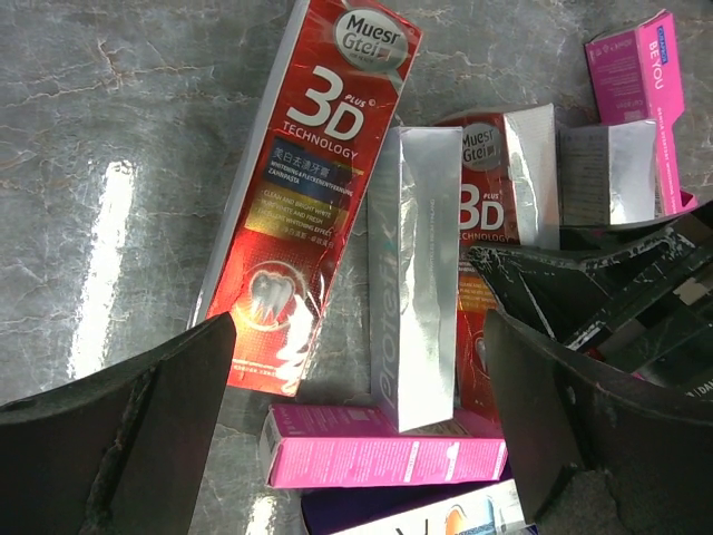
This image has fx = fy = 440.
Is a right pan the correct fix for the silver-grey box @ (607, 162) being off-centre?
yes
Which vertical line of a 3x3 composition grid lies closer to the silver-grey box @ (607, 162): left or right?
right
